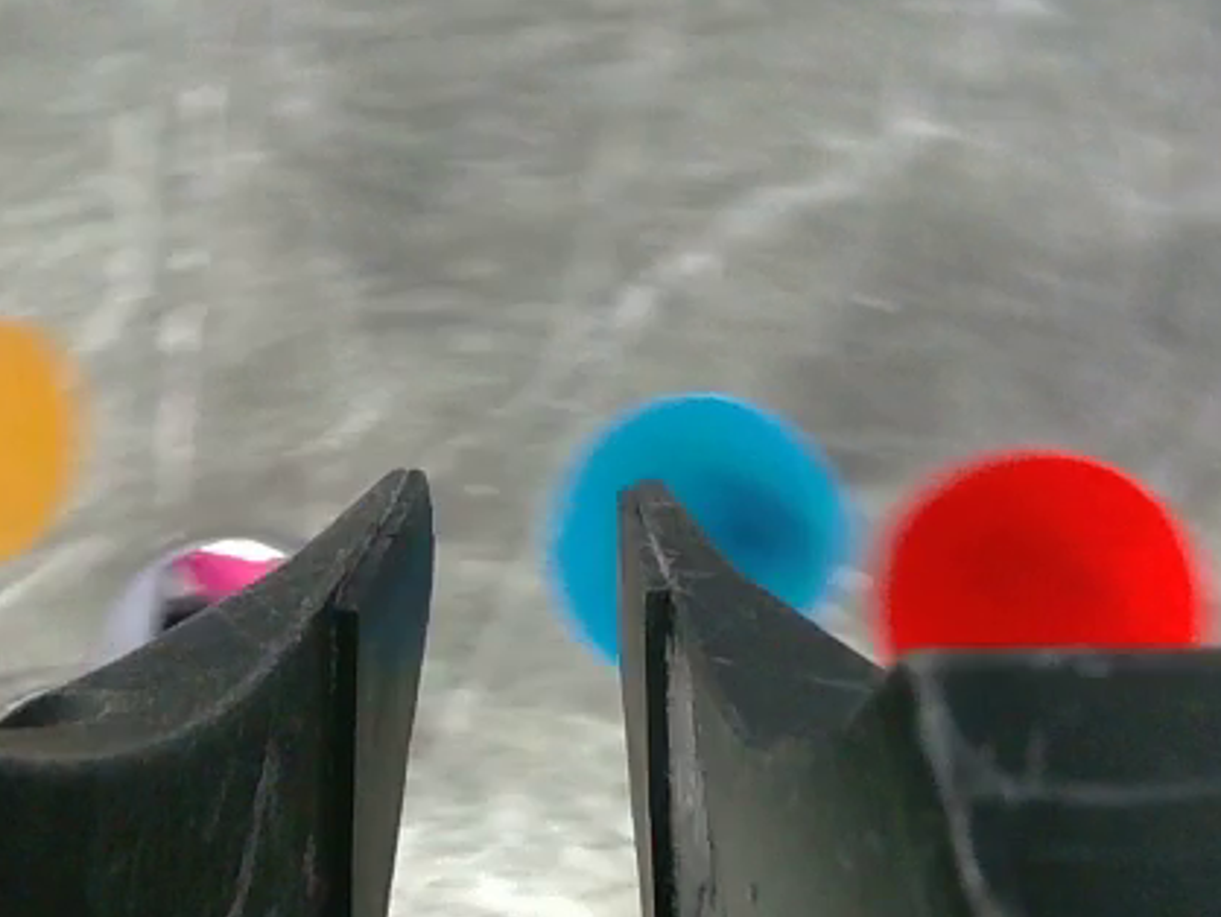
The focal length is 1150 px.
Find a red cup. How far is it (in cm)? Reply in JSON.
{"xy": [1035, 550], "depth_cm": 32.4}
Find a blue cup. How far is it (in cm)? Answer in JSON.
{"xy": [737, 465], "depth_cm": 32.9}
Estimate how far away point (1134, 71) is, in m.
0.463
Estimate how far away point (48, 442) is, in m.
0.358
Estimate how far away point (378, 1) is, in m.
0.563
